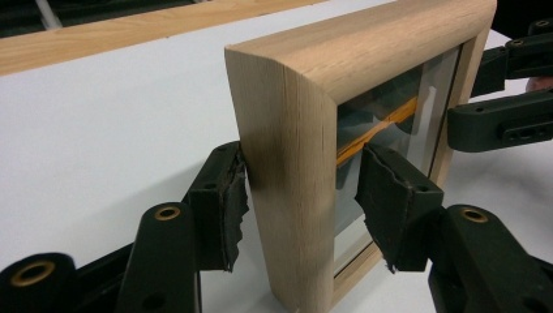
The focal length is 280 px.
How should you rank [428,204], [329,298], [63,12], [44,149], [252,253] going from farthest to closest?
[63,12] > [44,149] > [252,253] > [329,298] > [428,204]

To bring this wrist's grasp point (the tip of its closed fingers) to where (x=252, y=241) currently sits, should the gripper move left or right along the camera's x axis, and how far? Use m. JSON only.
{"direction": "left", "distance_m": 0.023}

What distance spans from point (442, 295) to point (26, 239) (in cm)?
18.7

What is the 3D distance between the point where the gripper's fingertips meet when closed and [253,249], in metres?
0.068

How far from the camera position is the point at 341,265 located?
0.128 meters

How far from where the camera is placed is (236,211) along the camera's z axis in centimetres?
8.0

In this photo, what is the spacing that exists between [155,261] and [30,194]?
6.27 inches

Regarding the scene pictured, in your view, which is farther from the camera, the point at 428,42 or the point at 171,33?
the point at 171,33

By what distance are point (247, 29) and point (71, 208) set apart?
246 mm

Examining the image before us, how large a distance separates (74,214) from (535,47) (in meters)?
0.262

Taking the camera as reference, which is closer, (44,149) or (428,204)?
(428,204)

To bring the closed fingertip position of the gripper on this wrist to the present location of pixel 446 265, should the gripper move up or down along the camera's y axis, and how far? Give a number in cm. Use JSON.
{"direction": "down", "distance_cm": 1.8}

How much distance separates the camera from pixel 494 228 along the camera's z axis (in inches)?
2.40

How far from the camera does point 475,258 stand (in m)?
0.054

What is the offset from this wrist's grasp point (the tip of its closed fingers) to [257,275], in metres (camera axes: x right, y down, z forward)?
(-0.020, 0.056, 0.037)

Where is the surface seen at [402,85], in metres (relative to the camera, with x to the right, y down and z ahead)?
(0.051, -0.029, 0.115)

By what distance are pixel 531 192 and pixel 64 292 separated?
0.287 meters

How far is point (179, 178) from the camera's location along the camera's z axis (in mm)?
182

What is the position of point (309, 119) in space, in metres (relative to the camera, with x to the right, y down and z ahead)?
(0.008, -0.009, 0.066)

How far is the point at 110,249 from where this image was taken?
14.8cm

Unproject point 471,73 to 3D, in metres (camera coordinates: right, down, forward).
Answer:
(0.080, -0.034, 0.116)

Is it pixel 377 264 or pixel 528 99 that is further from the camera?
pixel 377 264

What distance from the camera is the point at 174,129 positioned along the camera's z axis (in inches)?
8.14

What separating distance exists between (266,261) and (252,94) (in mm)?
75

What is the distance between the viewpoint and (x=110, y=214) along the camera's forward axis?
16.0 cm

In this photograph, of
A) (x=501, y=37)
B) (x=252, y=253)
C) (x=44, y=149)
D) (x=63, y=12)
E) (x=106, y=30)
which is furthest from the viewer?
(x=63, y=12)

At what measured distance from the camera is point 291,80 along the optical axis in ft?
0.204
